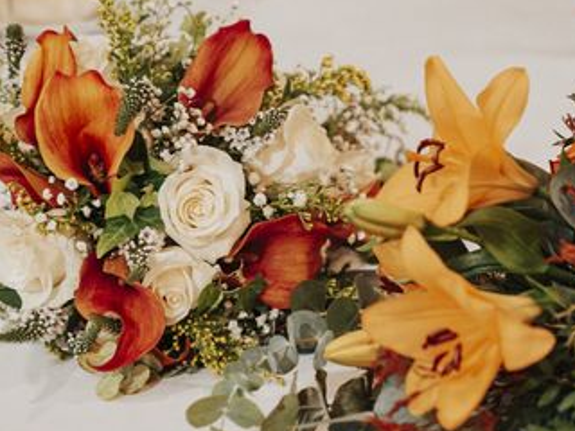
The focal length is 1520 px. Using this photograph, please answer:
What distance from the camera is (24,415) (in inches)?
43.3

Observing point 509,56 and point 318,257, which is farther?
point 509,56

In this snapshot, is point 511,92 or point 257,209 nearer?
point 511,92

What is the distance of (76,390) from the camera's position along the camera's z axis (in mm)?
1128

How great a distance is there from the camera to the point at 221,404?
102 cm

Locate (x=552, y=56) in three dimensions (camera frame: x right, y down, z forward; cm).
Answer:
(31, -19, 179)

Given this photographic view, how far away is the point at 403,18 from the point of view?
6.40 feet

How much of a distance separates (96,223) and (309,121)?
18 cm

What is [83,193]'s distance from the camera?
1134 millimetres

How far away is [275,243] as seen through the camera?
1.14m

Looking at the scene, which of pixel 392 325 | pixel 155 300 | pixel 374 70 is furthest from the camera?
pixel 374 70

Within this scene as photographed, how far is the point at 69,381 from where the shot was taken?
114 centimetres

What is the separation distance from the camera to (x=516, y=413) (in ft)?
3.08

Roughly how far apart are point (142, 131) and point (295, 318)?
18cm

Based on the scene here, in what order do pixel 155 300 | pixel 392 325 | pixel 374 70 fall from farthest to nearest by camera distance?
pixel 374 70 → pixel 155 300 → pixel 392 325

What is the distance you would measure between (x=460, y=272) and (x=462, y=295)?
134 millimetres

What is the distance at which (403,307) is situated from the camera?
2.97 ft

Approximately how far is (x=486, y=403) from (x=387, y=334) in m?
0.12

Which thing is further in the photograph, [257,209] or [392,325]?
[257,209]

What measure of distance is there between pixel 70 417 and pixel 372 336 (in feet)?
0.93

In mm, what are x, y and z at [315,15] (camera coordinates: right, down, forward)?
(37, -261, 1991)

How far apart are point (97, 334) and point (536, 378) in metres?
0.36

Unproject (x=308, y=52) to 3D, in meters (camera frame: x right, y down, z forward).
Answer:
(0.03, -0.20, 1.85)
